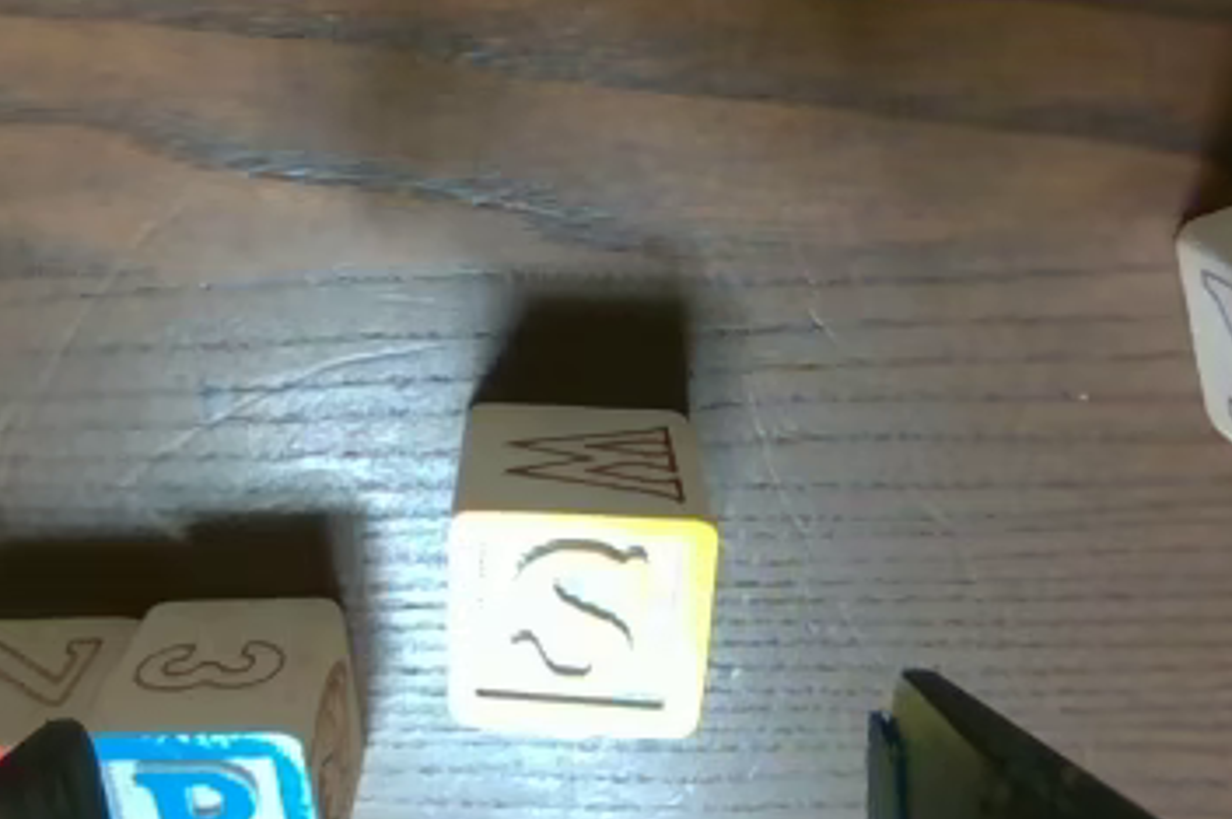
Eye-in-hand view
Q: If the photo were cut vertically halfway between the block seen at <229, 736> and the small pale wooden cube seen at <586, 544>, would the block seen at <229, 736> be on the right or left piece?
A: Left
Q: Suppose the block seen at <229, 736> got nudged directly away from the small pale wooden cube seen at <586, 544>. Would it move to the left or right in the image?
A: Left
